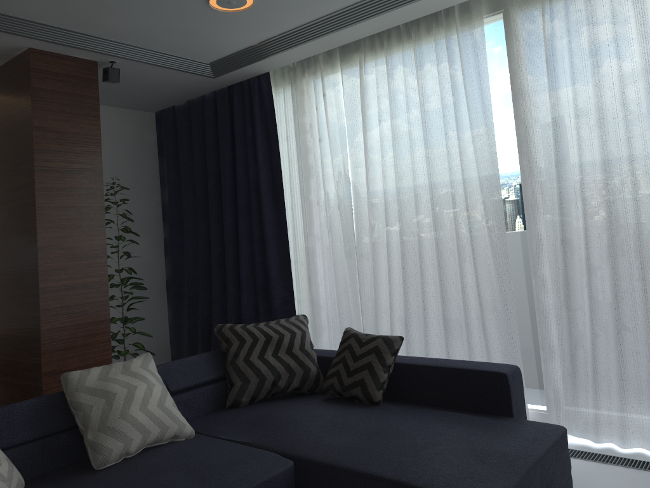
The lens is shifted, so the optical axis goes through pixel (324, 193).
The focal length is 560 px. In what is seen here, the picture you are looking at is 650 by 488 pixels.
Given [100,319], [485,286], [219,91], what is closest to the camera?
[485,286]

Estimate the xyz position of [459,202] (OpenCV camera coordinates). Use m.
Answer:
(0.85, 0.05, 3.52)

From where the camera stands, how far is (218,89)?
4816mm

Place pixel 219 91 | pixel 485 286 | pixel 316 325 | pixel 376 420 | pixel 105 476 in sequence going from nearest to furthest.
pixel 105 476, pixel 376 420, pixel 485 286, pixel 316 325, pixel 219 91

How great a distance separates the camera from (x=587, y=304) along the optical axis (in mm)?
2991

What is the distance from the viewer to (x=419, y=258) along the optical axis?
3.67 meters

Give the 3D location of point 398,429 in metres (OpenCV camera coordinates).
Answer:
(0.33, 1.04, 2.49)

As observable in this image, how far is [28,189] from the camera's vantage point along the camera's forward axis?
3519 mm

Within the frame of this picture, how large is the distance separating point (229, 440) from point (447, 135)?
2.16 m

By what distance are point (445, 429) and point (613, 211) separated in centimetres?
140

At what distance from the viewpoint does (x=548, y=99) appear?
3.17m

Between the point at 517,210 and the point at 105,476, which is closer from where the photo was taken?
the point at 105,476

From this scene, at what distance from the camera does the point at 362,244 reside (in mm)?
3983

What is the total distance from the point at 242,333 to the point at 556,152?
6.65 ft

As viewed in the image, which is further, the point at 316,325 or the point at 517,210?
the point at 316,325

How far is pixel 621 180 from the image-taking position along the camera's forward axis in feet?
9.55

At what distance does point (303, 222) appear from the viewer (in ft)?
14.0

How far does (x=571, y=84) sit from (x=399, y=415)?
1.96m

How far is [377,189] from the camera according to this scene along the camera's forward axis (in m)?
3.91

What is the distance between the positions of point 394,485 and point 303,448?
0.50 meters

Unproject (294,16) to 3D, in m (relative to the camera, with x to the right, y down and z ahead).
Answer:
(-0.18, -1.08, 3.41)

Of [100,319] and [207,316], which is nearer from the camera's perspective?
[100,319]

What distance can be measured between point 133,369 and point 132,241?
203cm
